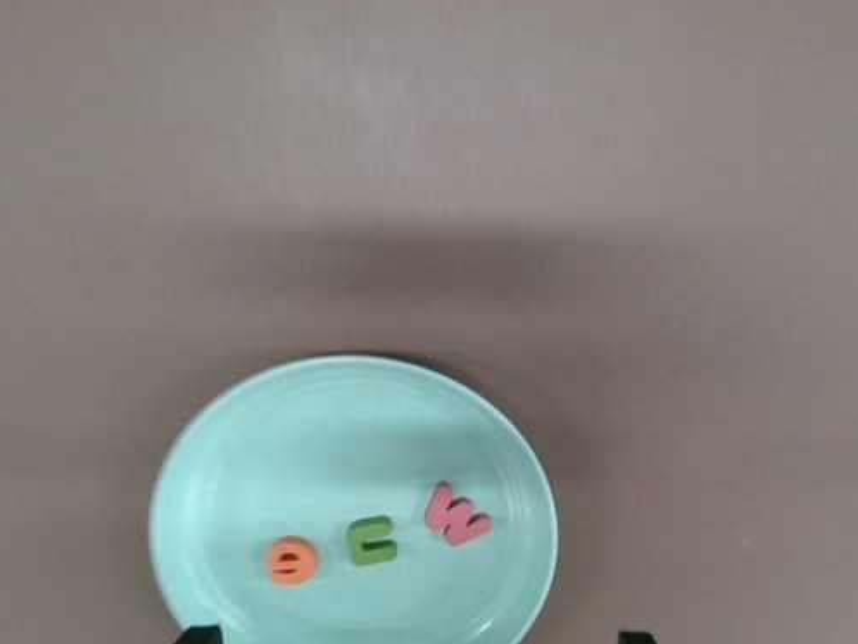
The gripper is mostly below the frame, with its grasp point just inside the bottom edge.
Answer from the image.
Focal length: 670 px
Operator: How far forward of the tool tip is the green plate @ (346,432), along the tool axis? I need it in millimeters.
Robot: Something like 175 millimeters.
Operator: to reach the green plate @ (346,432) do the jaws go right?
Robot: No.
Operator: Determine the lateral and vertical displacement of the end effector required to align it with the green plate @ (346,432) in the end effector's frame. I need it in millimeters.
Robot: Move the gripper 50 millimeters left and 23 millimeters up.
